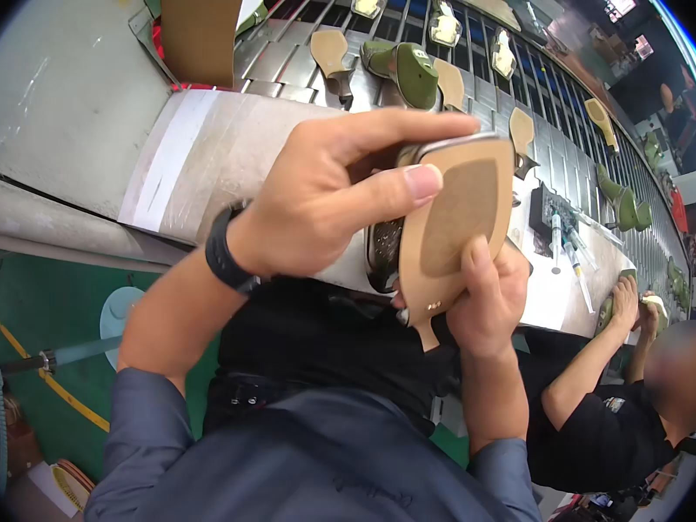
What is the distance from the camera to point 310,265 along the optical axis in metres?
0.14

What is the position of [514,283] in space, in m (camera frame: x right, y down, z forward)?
(0.123, 0.016, 0.170)

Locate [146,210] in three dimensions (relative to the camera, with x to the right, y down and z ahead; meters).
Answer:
(-0.290, -0.074, 0.302)

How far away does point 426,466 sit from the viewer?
0.727 feet

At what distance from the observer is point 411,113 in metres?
0.12

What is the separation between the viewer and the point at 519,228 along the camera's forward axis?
39.0 cm

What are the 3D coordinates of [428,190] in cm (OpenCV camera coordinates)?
(3.9, -3.4, 12.2)

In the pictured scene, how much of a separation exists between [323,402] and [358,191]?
0.32m

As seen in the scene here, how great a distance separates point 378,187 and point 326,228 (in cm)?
3.1

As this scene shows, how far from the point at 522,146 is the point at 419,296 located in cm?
50.6

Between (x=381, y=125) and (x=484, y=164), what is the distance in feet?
0.20

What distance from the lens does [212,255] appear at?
0.536ft

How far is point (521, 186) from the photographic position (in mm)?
430

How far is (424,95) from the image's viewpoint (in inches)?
13.36

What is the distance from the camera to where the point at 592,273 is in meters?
0.43

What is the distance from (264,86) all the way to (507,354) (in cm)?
54.4

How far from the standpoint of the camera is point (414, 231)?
153 millimetres

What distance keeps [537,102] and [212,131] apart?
2.630 ft
